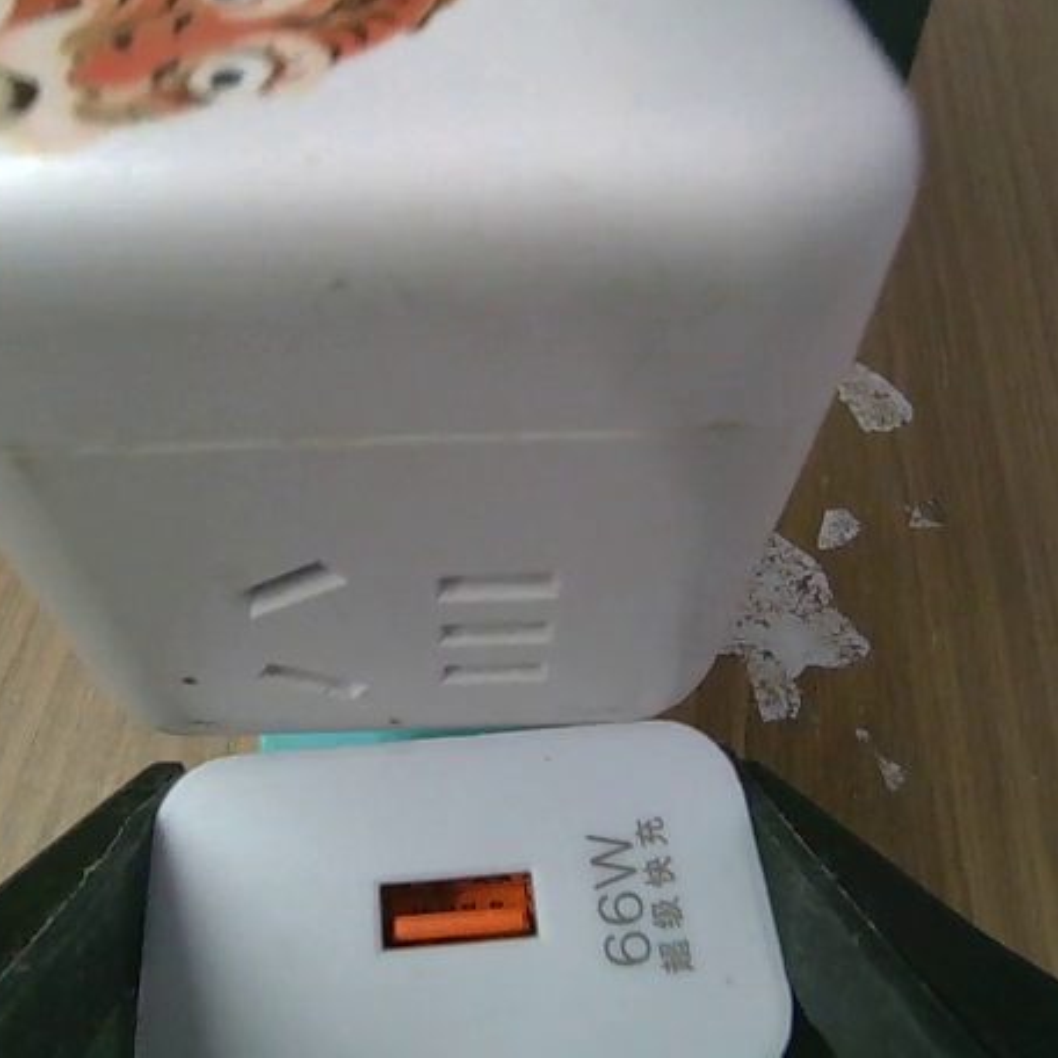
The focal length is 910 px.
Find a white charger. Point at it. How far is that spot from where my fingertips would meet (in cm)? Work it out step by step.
Where the fingertips would meet: pixel (456, 817), depth ≈ 9.6 cm
White charger: pixel (548, 889), depth ≈ 7.2 cm
Forward = object depth - fingertip depth = 7.2 - 9.6 = -2.4 cm
Right of the fingertips ≈ 0.7 cm
Down from the fingertips ≈ -0.2 cm
Distance = √(forward² + right² + down²) = √((-2.4)² + 0.7² + (-0.2)²) = 2.5 cm
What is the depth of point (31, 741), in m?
0.162
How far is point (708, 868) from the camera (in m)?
0.073
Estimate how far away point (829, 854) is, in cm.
6.8
